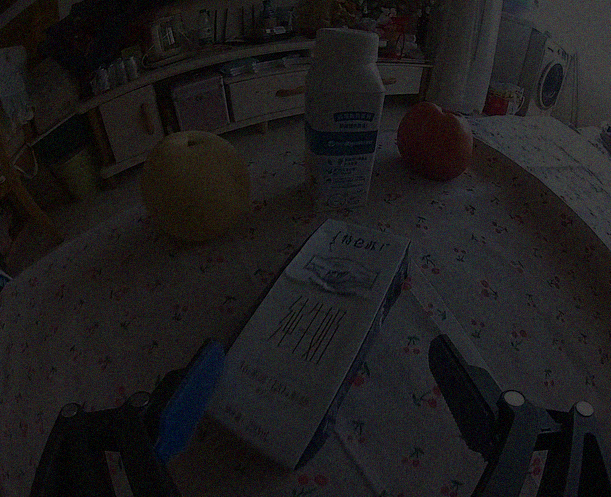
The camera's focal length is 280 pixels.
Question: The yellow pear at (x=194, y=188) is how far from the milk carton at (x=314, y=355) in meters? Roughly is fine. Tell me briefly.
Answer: I get 0.12 meters.

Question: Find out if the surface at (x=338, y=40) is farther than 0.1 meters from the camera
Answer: yep

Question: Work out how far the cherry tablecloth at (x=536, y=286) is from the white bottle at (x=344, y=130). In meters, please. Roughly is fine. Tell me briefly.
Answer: My estimate is 0.19 meters.

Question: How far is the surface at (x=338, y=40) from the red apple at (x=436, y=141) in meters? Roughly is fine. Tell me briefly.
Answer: Around 0.13 meters, point to point.

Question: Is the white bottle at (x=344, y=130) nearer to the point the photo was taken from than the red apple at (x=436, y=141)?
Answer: yep

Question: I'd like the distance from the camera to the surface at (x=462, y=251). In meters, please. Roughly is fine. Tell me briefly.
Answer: About 0.19 meters.

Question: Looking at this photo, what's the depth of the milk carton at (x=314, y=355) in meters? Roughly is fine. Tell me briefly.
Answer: Looks like 0.11 meters.

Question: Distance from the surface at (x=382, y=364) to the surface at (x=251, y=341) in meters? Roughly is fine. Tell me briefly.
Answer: 0.07 meters

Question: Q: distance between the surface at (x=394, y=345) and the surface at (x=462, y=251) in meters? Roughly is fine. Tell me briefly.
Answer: About 0.10 meters.

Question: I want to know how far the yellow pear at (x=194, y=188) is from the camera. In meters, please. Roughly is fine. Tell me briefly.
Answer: The depth is 0.17 meters.

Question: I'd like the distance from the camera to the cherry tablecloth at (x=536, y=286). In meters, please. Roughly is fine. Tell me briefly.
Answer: About 0.16 meters.

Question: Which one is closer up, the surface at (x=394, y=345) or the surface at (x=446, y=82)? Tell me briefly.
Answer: The surface at (x=394, y=345), by the look of it.

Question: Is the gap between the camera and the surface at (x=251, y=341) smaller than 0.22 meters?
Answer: yep

